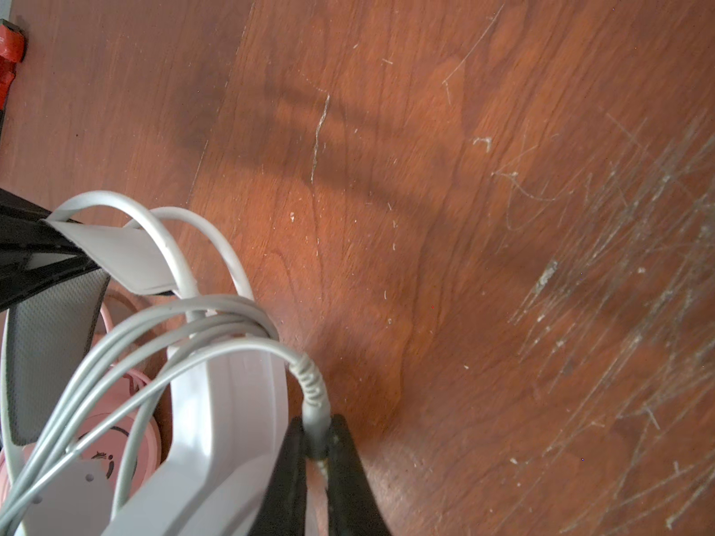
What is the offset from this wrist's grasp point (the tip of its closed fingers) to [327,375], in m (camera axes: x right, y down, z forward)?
(-0.006, 0.015, 0.096)

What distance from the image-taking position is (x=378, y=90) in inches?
7.05

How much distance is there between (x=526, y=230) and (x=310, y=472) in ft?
0.449

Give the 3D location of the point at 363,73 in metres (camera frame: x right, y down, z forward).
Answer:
(0.003, -0.111, 0.182)

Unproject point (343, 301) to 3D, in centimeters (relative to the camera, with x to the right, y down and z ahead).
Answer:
(-1.0, 1.9, 18.7)

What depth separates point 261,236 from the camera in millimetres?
209

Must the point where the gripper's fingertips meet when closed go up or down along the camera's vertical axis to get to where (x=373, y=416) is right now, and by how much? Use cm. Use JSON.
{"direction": "down", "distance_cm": 3.2}

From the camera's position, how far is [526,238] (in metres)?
0.154

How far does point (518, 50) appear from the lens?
15.5cm

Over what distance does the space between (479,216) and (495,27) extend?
0.088 meters

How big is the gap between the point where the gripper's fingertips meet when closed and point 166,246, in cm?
8.2

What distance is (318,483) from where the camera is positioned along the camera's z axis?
6.7 cm

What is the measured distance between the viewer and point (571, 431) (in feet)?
0.487

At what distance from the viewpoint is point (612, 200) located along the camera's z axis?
143mm

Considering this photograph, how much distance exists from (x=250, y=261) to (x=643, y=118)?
215 mm

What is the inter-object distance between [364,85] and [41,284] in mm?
216

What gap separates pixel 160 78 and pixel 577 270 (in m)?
0.339

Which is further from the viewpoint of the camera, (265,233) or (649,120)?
(265,233)

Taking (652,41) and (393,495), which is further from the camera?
(393,495)

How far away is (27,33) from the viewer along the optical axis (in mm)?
359

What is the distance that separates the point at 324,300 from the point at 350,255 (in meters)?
0.032

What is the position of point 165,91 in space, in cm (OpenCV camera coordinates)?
(-17.4, -15.0, 24.8)

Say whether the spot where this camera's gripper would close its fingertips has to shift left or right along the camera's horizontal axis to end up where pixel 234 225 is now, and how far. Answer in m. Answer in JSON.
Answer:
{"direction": "left", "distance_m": 0.080}

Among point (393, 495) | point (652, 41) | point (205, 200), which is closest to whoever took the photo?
point (652, 41)

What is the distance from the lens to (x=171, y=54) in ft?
0.808

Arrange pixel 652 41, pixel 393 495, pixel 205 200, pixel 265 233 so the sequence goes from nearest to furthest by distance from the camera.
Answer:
pixel 652 41, pixel 393 495, pixel 265 233, pixel 205 200

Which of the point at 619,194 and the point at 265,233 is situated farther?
the point at 265,233
